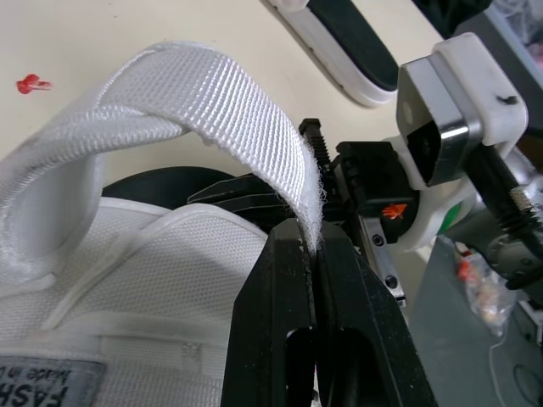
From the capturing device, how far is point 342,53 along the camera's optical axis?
307 mm

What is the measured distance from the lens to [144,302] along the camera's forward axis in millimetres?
119

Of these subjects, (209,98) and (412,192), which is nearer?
(209,98)

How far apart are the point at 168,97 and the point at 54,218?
0.054m

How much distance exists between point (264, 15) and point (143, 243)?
0.264 meters

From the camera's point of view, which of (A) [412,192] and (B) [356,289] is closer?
(B) [356,289]

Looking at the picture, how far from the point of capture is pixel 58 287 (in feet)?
0.374

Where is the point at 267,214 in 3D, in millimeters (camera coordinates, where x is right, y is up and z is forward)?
(-2, -5, 163)

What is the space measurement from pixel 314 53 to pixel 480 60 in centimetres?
22.6

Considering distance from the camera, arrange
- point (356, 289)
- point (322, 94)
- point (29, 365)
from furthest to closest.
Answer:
point (322, 94) > point (29, 365) > point (356, 289)

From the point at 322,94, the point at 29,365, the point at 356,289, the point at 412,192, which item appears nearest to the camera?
the point at 356,289

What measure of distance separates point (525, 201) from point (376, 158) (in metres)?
0.071

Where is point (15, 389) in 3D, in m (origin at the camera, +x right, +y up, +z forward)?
(-0.076, -0.055, 0.098)

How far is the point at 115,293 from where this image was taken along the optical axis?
118 millimetres

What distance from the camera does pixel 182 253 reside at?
13.3cm

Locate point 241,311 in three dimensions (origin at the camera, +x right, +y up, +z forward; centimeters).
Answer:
(-0.6, -2.1, 6.3)

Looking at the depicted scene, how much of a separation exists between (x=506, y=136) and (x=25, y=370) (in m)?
0.173

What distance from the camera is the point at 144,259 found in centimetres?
12.8

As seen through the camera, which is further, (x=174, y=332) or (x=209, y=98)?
(x=174, y=332)

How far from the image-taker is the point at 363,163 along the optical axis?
0.167 meters

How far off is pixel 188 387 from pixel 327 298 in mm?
74

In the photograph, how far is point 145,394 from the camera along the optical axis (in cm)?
10.6

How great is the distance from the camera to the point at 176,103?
66 millimetres
